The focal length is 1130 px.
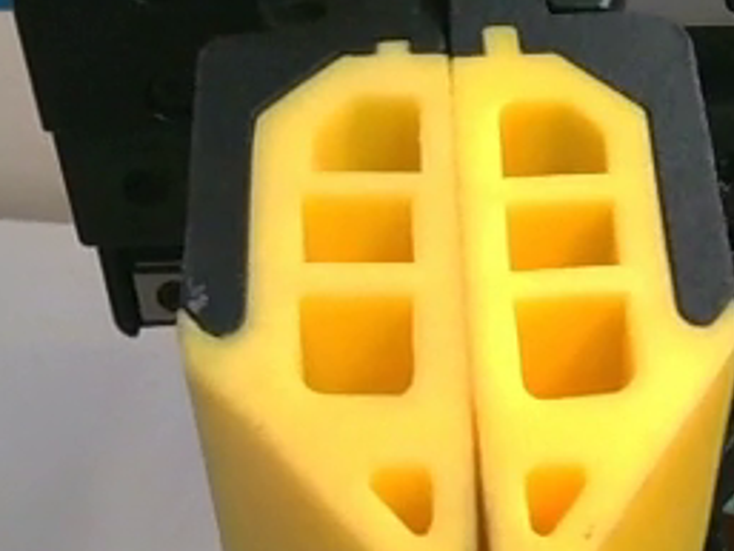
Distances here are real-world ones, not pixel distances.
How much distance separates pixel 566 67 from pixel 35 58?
66 mm

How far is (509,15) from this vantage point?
123mm

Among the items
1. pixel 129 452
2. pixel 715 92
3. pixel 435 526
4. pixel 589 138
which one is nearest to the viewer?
pixel 435 526

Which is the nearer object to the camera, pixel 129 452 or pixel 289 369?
pixel 289 369

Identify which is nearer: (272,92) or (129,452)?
(272,92)

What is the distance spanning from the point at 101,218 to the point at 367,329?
0.06 m

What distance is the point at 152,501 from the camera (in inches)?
20.71

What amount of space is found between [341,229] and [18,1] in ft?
0.18

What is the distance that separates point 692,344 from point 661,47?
36 mm

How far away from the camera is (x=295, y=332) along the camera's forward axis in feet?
0.33

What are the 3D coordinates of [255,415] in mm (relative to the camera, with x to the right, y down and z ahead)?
(-9, 12, 96)

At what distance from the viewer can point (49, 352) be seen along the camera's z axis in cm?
62.0

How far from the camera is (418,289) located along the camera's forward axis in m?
0.10

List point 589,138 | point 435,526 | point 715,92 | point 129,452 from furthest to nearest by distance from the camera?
point 129,452
point 715,92
point 589,138
point 435,526

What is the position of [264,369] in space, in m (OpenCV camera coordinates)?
(-0.009, 0.008, 0.099)

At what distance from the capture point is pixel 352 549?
0.299 feet

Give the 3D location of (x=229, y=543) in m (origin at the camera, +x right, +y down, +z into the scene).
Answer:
(-0.013, 0.026, 0.109)

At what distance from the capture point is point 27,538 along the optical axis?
1.656 ft

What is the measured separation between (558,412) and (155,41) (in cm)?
7.3

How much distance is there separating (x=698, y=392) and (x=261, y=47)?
0.192ft

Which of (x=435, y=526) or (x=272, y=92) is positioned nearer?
(x=435, y=526)

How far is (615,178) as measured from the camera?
0.353 ft

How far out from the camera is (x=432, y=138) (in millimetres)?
112
